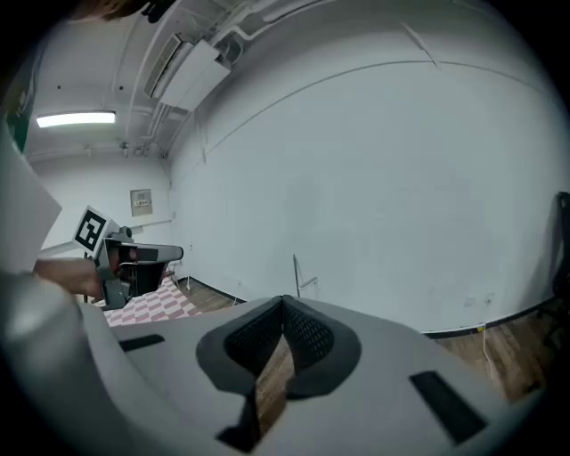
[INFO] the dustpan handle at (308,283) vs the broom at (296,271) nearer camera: the dustpan handle
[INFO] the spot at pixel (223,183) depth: 137.5 cm
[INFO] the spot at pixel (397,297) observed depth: 71.1 cm
